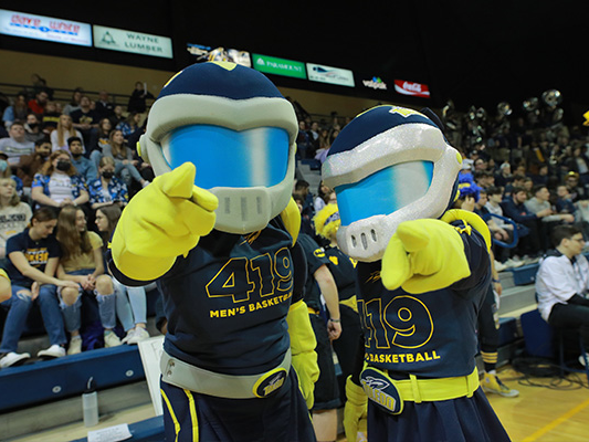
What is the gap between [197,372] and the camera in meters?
1.22

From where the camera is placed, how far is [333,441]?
2701 millimetres

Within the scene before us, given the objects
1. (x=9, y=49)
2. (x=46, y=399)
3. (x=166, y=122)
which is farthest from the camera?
(x=9, y=49)

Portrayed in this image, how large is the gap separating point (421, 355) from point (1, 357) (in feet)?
9.03

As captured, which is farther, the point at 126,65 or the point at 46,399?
the point at 126,65

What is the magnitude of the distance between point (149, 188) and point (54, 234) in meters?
3.43

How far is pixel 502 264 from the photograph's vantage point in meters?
5.81

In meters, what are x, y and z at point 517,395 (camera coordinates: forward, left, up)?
(3.54, -1.91, -1.48)

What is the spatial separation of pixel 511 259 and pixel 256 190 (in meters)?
6.16

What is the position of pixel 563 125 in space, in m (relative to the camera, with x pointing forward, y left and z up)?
(13.61, -8.82, 3.14)

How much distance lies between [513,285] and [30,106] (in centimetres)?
770

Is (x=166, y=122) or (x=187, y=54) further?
(x=187, y=54)

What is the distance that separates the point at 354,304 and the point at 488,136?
10872 mm

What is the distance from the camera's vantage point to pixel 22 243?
321 cm

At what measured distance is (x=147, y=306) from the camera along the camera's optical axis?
376cm

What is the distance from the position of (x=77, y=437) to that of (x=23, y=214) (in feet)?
6.96

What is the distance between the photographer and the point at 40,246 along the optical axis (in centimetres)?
323

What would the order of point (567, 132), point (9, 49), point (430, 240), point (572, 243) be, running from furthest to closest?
point (567, 132) > point (9, 49) > point (572, 243) > point (430, 240)

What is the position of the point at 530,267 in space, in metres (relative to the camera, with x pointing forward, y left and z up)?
(5.92, -3.37, -0.67)

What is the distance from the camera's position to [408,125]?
133 centimetres

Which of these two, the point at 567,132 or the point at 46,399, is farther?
the point at 567,132

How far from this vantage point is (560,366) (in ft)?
12.6

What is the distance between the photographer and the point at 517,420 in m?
3.05
